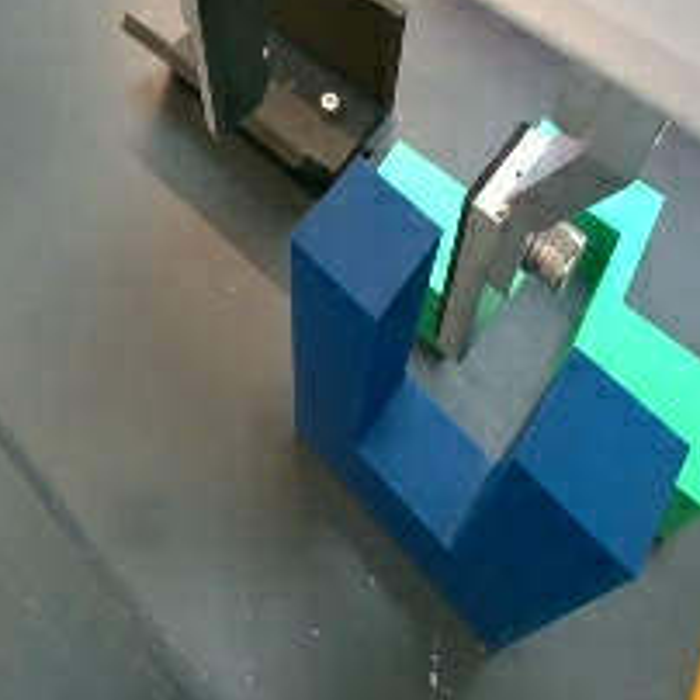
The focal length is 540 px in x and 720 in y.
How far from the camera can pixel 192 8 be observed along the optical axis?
0.398ft

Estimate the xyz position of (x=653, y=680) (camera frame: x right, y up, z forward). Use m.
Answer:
(0.109, -0.090, 0.207)

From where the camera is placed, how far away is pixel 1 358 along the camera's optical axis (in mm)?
231

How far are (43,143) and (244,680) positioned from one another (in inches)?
9.12

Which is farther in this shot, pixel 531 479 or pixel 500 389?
pixel 500 389

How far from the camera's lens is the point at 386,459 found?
0.193 meters

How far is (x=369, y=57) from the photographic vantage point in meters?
0.287

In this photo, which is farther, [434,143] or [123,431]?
[434,143]

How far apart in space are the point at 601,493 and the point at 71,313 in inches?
8.76

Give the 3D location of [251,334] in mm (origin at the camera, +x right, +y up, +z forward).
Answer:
(-45, 5, 246)

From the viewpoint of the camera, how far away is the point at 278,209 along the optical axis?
0.274 m

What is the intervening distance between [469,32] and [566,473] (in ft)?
0.888

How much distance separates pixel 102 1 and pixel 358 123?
0.594ft

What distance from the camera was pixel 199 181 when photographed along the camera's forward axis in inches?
10.88

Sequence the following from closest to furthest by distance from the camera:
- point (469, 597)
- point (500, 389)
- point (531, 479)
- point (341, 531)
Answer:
point (531, 479)
point (469, 597)
point (341, 531)
point (500, 389)

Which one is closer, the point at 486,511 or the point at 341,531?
the point at 486,511

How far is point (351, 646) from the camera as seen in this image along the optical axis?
20.2 centimetres

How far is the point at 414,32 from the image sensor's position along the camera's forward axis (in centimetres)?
33.2

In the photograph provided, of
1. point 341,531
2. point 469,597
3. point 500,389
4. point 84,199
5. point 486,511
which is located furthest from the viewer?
point 84,199

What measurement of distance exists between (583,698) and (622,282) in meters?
0.123

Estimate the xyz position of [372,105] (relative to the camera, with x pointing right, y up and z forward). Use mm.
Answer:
(12, 102, 298)

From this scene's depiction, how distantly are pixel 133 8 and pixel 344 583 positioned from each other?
0.949 ft

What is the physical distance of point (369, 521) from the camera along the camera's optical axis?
0.219 meters
